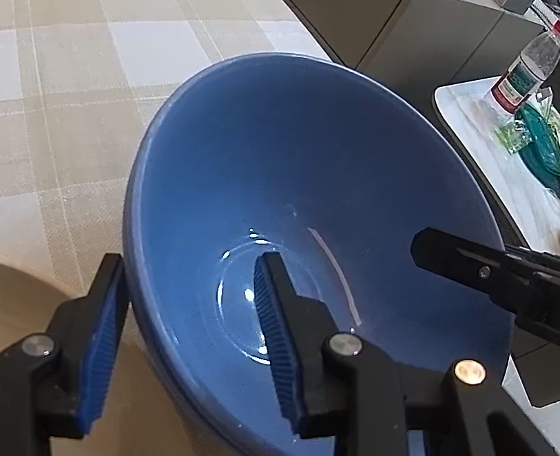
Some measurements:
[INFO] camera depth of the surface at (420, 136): 20 cm
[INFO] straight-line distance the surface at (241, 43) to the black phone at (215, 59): can't see any black phone
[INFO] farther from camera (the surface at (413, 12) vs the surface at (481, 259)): the surface at (413, 12)
